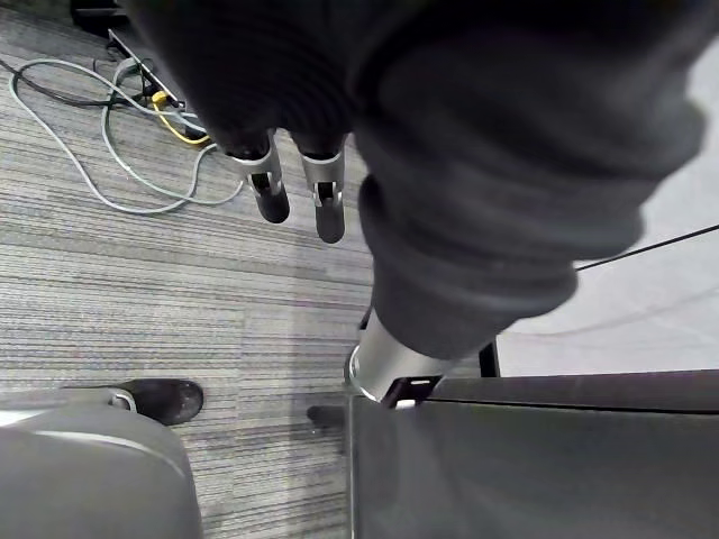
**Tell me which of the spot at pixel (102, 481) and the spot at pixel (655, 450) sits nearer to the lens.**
the spot at pixel (655, 450)

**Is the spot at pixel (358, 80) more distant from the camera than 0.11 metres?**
nope

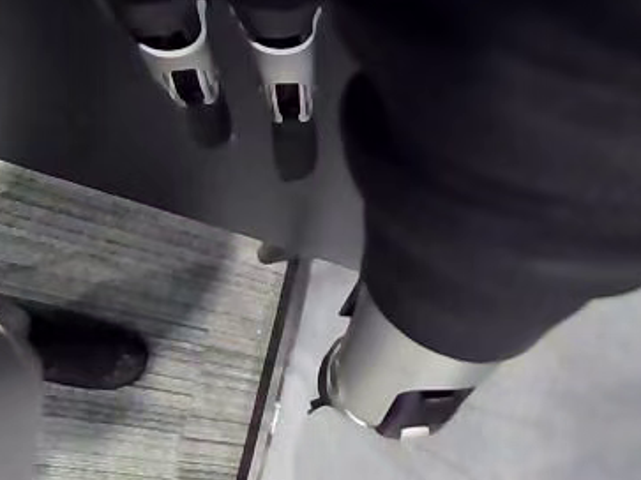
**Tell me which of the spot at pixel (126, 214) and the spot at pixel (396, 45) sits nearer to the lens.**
the spot at pixel (396, 45)

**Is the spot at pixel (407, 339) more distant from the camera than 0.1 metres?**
nope

